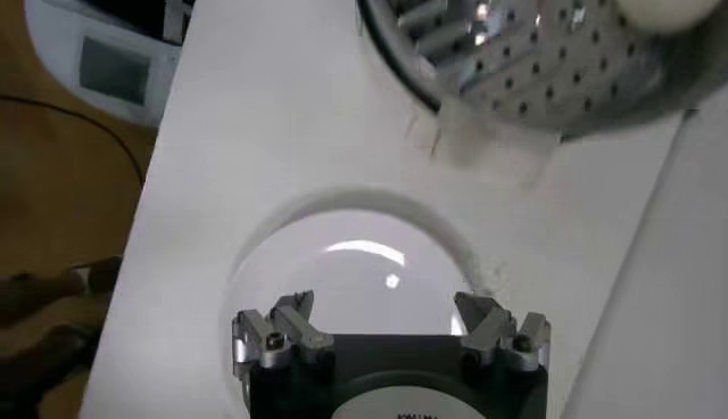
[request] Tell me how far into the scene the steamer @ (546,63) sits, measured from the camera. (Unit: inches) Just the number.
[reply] 11.8
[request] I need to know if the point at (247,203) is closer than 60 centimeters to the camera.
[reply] Yes
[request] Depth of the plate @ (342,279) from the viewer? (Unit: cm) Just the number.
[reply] 45.7
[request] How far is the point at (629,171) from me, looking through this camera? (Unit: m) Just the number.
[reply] 0.459
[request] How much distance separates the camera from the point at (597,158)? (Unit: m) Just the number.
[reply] 0.456
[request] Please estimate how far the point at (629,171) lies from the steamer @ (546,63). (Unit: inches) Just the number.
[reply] 9.8
